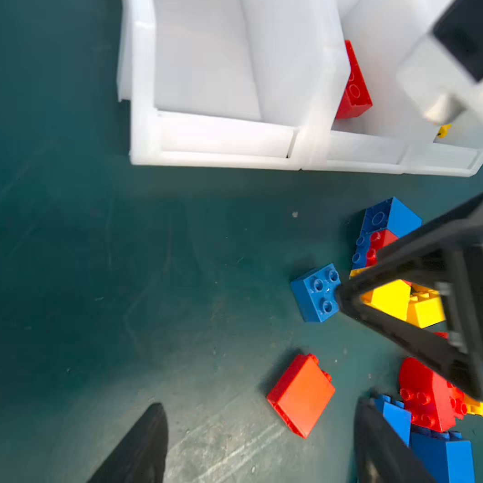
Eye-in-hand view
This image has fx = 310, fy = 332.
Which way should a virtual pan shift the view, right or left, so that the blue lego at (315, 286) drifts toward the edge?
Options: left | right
left
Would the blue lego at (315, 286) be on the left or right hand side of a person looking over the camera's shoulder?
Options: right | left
right
